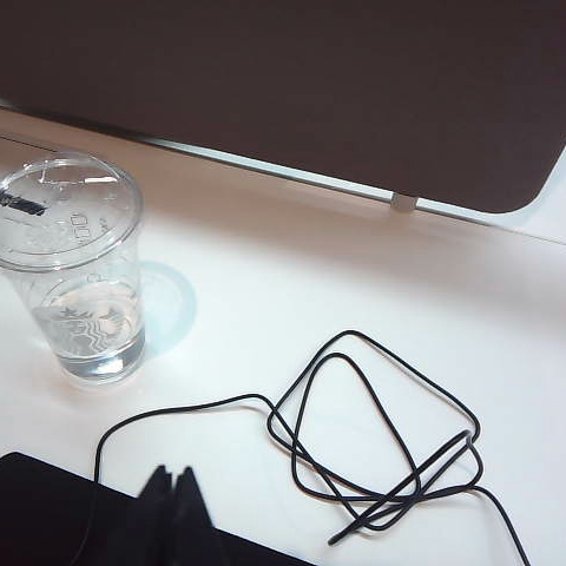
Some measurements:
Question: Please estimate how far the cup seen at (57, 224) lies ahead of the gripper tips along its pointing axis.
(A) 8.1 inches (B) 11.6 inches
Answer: A

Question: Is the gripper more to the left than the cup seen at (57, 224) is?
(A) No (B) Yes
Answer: A

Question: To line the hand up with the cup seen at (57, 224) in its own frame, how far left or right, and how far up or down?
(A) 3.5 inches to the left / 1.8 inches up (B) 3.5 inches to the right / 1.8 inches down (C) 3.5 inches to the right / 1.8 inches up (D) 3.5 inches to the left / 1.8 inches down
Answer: D

